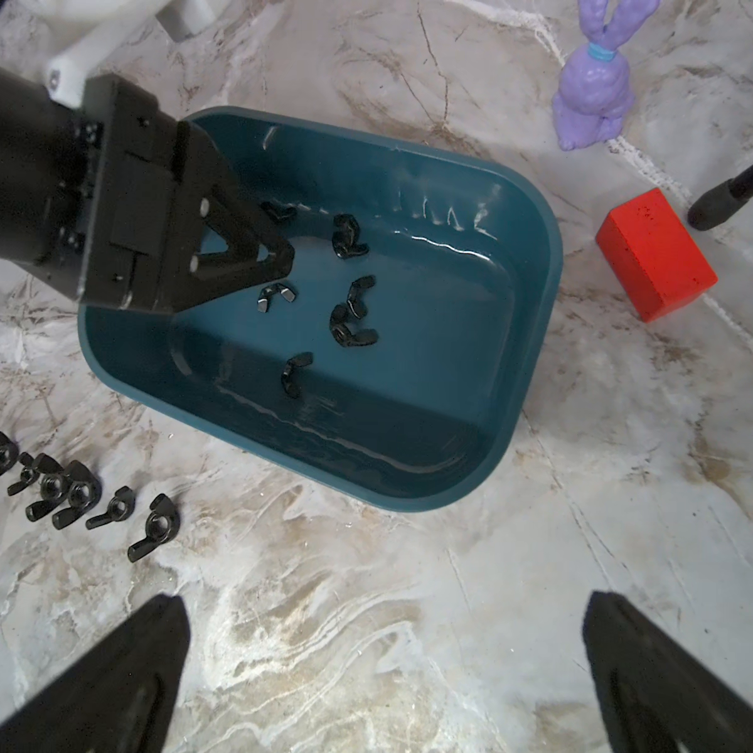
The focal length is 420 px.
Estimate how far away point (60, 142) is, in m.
0.131
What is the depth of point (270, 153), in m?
0.264
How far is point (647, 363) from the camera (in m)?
0.237
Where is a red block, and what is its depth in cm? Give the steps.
Position in the image: (658, 262)
Opposite edges: (624, 204), (683, 305)
Apparent size = √((683 − 624)² + (305 − 204)²) = 117 px
Real size ≈ 5.9 cm
Distance = focal length × real size ÷ apparent size = 420 × 5.9 ÷ 117 = 21.2 cm
